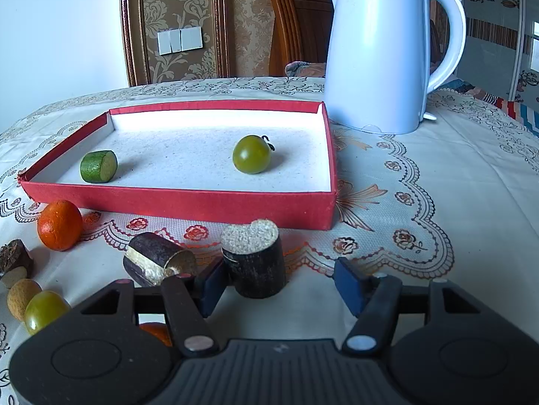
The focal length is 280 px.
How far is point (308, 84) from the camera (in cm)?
54.9
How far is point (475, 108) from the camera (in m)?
0.500
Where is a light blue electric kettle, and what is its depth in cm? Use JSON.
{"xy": [378, 79], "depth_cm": 31.3}
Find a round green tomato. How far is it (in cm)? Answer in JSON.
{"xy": [252, 154], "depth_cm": 23.4}
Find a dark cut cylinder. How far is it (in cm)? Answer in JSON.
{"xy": [258, 275], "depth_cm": 13.1}
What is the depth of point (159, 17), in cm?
77.8
